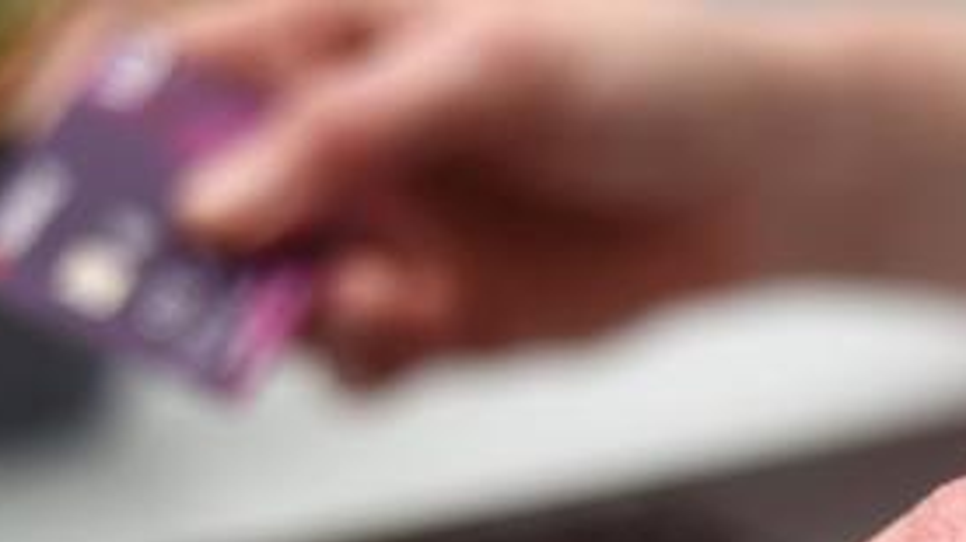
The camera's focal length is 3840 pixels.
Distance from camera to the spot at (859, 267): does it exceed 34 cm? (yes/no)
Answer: yes
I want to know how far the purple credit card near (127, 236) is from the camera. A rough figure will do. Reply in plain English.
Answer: Its depth is about 67 cm.
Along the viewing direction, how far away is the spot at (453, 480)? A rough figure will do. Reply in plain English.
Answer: Approximately 76 cm.
